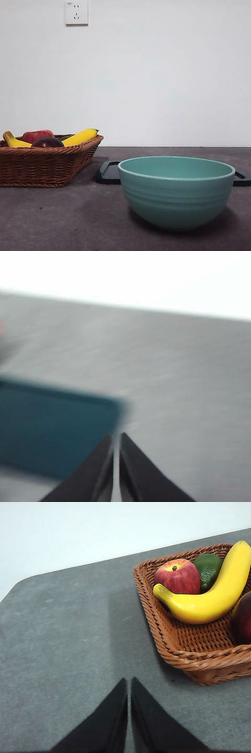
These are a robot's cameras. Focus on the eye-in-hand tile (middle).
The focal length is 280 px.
(1) quick q: the dark teal tray seen at (31, 426) under 22 centimeters from the cam? Reply YES or NO.
Solution: NO
(2) Quick one: depth of pixel (155, 376)? Tell me briefly.
Solution: I'd say 53.0 centimeters.
(3) What depth would a depth sensor at the camera report for pixel (144, 394)? Tell me briefly.
Solution: It's roughly 49.1 centimeters from the lens.
(4) Does pixel (130, 394) or pixel (23, 310) sit farther from the camera? Tell me briefly.
Solution: I think pixel (23, 310).
(5) I want to know how far pixel (115, 444) is from the camera. Tell me briefly.
Solution: Around 40.7 centimeters.
(6) what is distance of pixel (85, 450) to the camera
Tell me briefly.
Solution: I'd estimate 39.7 centimeters.
